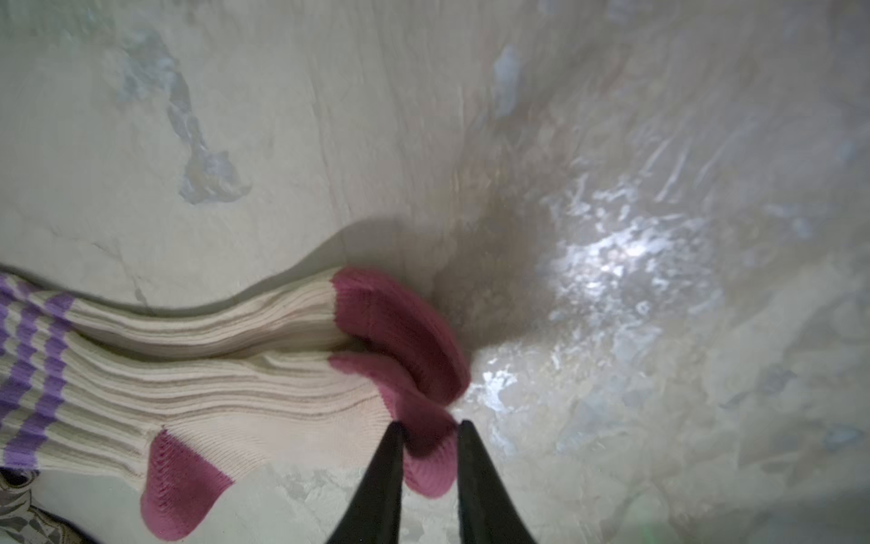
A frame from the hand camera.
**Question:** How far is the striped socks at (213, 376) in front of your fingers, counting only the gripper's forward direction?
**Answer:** ~5.1 centimetres

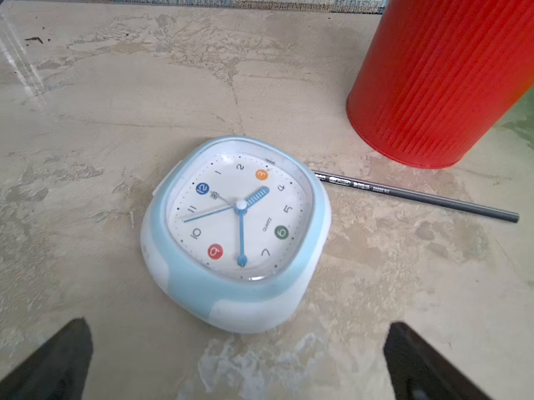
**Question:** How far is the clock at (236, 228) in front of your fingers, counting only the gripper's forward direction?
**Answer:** ~5.9 centimetres

